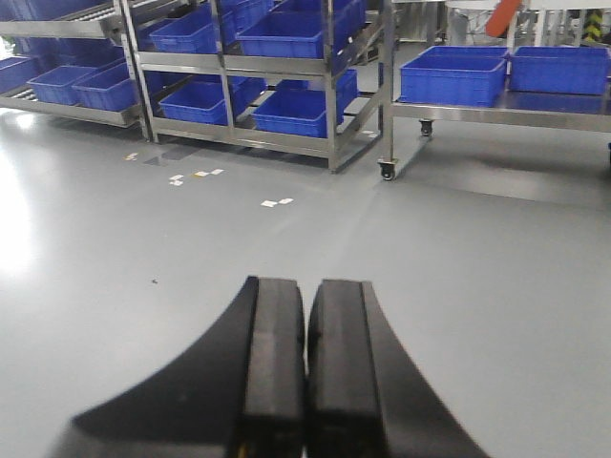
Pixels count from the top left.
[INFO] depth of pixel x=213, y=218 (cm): 205
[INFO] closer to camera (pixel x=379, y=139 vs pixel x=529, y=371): pixel x=529, y=371
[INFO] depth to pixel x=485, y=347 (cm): 129
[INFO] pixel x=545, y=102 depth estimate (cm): 200
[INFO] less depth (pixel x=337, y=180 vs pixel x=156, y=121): pixel x=337, y=180
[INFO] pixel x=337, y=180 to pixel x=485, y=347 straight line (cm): 119
